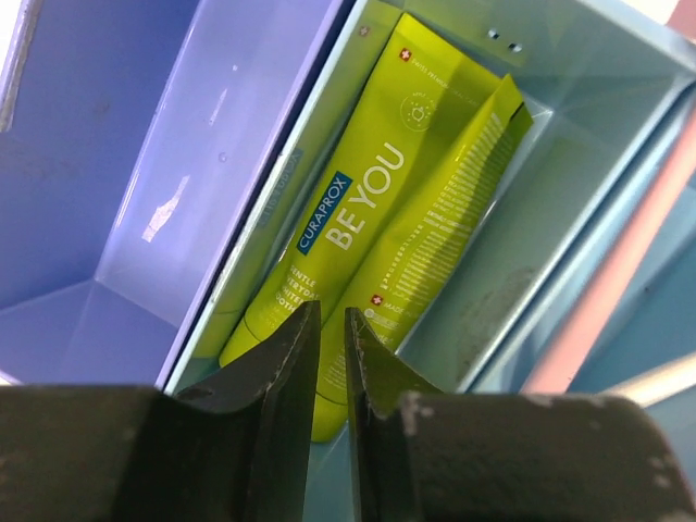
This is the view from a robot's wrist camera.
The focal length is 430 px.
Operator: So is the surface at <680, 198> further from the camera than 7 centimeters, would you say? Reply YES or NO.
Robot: YES
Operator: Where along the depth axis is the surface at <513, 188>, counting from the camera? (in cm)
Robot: 15.5 centimeters or so.
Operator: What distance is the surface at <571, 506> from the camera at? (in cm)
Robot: About 2.8 centimeters from the camera.
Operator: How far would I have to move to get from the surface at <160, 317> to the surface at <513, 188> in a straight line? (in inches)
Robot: Looks like 6.4 inches.
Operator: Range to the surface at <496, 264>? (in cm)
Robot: It's roughly 13.2 centimeters from the lens.
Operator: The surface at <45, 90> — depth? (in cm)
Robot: 12.6 centimeters from the camera.
